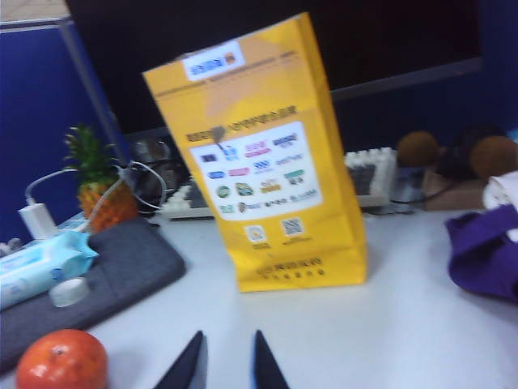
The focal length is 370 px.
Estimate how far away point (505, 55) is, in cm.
55.7
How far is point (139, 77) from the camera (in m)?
0.65
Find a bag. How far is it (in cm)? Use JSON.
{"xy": [245, 105], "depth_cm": 32.9}
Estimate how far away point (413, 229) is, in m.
0.49
